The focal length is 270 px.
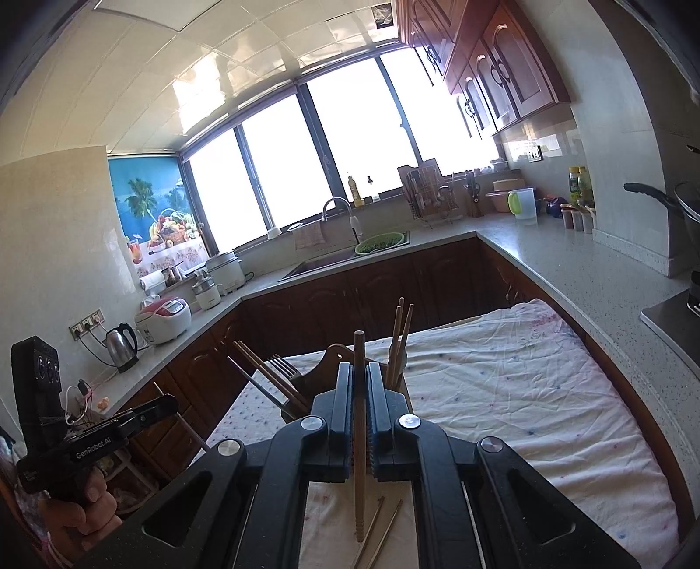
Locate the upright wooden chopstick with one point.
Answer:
(360, 438)

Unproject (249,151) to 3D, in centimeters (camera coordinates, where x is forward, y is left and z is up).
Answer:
(192.6, 91.3, 127.4)

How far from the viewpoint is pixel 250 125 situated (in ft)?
6.025

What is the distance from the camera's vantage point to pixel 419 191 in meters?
1.485

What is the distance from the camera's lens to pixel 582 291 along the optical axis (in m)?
0.419

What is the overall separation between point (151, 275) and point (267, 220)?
3.490ft

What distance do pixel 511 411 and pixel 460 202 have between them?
4.824ft

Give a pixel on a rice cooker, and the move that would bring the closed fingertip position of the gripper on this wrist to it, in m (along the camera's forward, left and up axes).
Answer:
[164, 320], offset (0.969, 0.954, -0.061)

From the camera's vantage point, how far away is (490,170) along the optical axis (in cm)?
149.2

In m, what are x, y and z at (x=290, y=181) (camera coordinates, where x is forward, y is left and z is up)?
(1.990, 0.530, 0.960)

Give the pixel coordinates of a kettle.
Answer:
(120, 346)

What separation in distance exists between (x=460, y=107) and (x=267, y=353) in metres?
2.098

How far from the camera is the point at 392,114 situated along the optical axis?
1643 millimetres

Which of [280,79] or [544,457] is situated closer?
[544,457]

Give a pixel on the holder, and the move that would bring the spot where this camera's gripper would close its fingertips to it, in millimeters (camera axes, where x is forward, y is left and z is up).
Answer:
(326,366), offset (205, 38, -46)

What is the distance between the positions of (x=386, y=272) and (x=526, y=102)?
41.02 inches

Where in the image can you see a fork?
(282, 364)

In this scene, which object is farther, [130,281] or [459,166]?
[459,166]

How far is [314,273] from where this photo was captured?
1.442 meters

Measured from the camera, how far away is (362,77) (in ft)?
5.076

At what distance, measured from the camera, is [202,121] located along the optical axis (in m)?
1.689

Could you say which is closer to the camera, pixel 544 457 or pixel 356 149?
pixel 544 457
